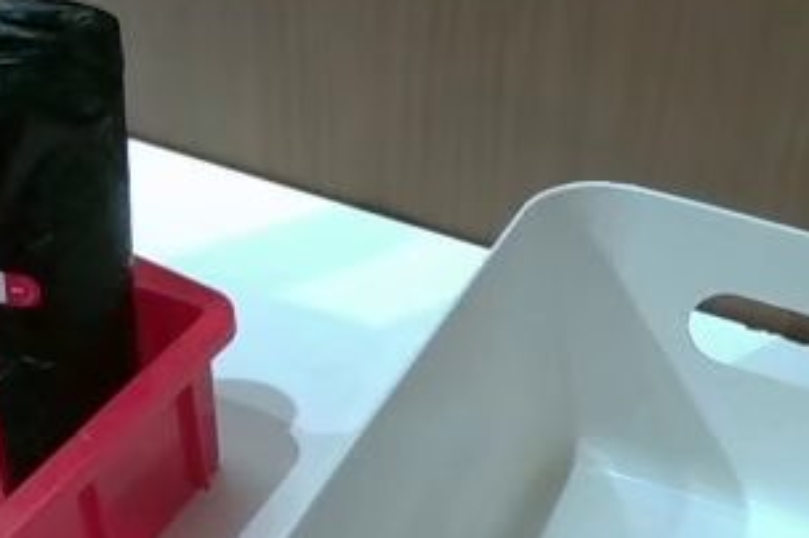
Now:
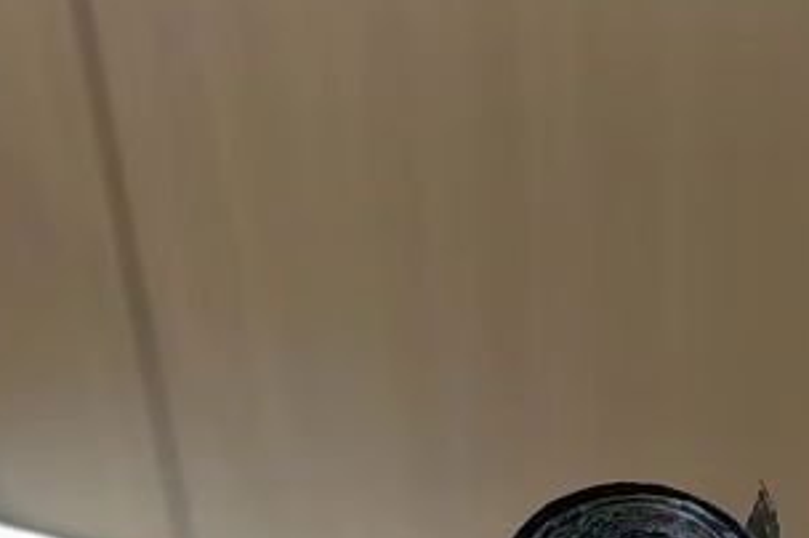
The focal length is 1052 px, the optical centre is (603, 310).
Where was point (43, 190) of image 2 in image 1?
out of view
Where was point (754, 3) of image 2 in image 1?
out of view
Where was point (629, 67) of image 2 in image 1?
out of view
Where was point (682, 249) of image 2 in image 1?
out of view
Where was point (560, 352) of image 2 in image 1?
out of view
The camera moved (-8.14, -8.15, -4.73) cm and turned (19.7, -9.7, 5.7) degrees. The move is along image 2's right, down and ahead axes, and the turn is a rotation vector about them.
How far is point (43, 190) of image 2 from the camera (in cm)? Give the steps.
In image 1: out of view, so can't triangulate
Estimated depth: about 63.2 cm
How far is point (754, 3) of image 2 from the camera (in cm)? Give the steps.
In image 1: out of view, so can't triangulate
Estimated depth: about 43.1 cm
